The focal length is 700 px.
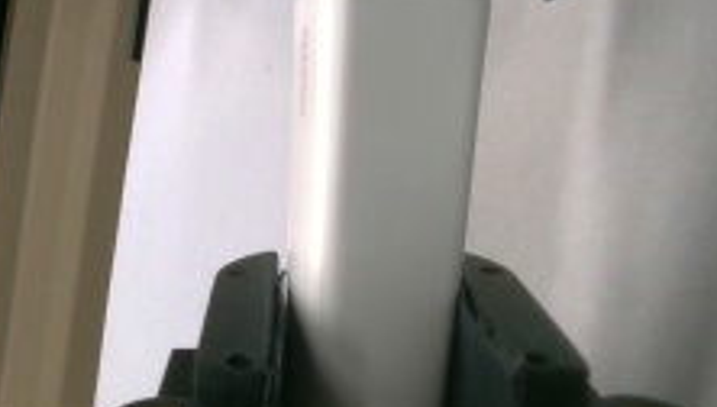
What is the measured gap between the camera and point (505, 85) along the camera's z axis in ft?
0.54

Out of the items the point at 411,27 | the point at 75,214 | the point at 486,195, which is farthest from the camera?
the point at 75,214

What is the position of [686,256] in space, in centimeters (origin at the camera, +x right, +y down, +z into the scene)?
(5.3, 0.9, 12.0)

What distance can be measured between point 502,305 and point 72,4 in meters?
1.54

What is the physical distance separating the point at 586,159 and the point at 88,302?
4.718 feet

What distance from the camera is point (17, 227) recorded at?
53.41 inches

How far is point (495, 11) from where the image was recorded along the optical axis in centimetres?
17.2

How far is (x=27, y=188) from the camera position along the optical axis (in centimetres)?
137.2

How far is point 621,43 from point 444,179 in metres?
0.08

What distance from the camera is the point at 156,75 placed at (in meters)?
0.43

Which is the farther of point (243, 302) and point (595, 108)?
point (595, 108)

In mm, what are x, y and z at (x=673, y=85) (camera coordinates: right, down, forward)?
(53, -20, 128)

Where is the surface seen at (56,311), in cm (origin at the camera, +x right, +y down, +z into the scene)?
(-62.8, 22.3, 138.6)

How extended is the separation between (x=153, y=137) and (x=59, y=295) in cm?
112.3

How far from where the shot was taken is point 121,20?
149.4cm

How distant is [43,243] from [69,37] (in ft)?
1.42

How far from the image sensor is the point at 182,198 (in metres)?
0.35

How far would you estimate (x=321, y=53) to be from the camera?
7.5 cm

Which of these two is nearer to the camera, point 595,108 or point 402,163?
point 402,163

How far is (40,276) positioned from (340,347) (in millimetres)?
1457

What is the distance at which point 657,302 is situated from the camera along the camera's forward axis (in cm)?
12.2

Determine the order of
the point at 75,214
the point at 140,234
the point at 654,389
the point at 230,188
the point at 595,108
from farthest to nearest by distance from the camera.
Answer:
the point at 75,214 > the point at 140,234 > the point at 230,188 > the point at 595,108 > the point at 654,389
